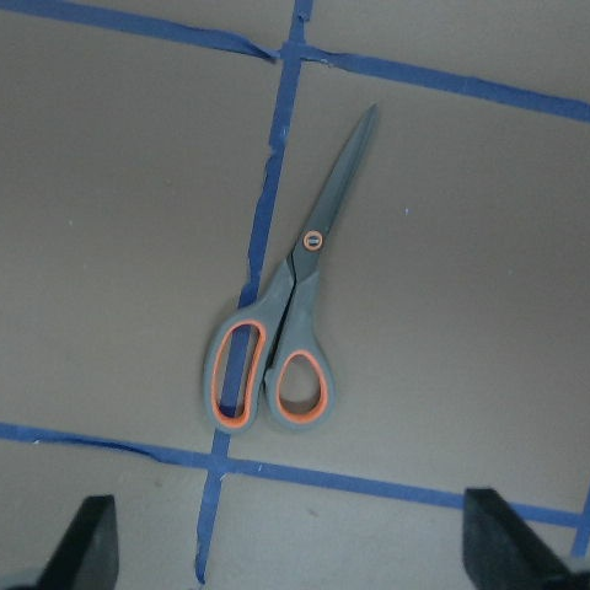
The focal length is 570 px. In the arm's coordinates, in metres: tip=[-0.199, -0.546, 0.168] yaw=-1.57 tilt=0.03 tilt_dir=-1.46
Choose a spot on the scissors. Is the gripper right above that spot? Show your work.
Scissors: at (280, 316)
Spot straight below the gripper: (257, 368)
Gap right in the picture ≈ 0.014 m
Gap up in the picture ≈ 0.030 m
Picture right, in the arm's axes = (cos(yaw), sin(yaw)) = (cos(-1.57), sin(-1.57)) = (0.001, -1.000)
Picture up, in the arm's axes = (-sin(yaw), cos(yaw)) = (1.000, 0.001)
Move = gap right × picture right + gap up × picture up = 0.014 × (0.001, -1.000) + 0.030 × (1.000, 0.001) = (0.030, -0.014) m
Target = tip + move = (-0.199, -0.546) + (0.030, -0.014) = (-0.169, -0.560) m
Distance to move = √(0.030² + (-0.014)²) = 0.033 m
Lined up (within 0.02 m)? 0.033 ≥ 0.02, so no
